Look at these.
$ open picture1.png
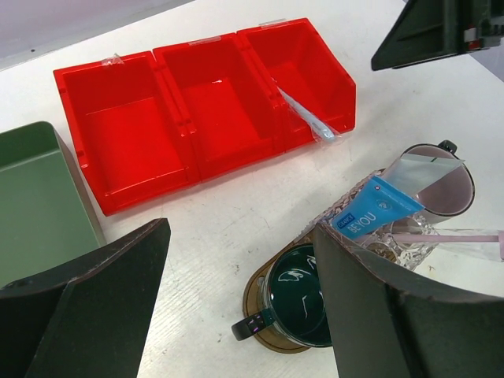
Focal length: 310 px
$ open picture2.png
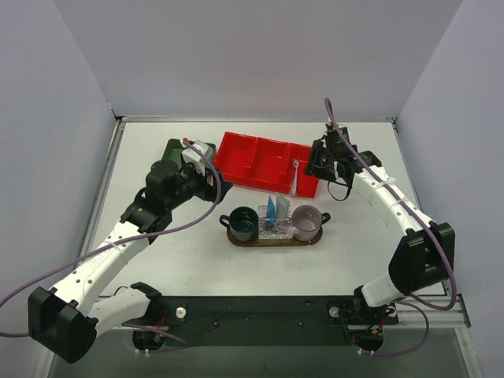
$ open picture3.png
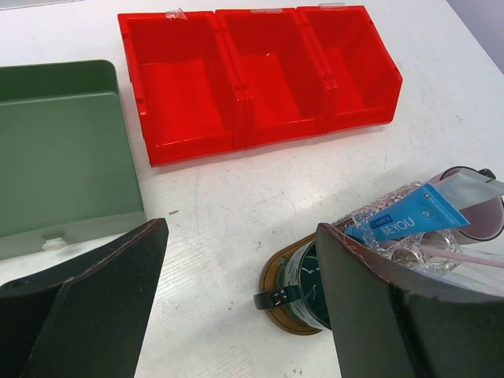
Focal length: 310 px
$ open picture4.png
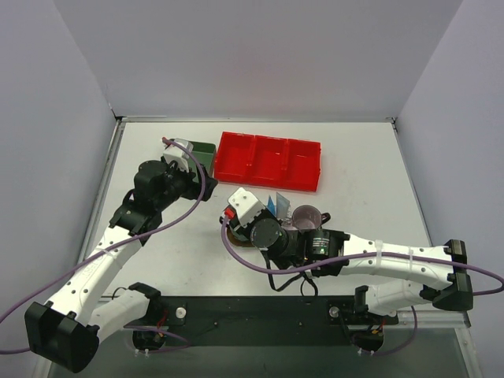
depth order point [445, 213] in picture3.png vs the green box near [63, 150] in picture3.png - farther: The green box near [63, 150] in picture3.png.
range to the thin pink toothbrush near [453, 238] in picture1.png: 0.279 m.
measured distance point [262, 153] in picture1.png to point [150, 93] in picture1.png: 0.187 m.
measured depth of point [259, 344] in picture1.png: 0.349 m.
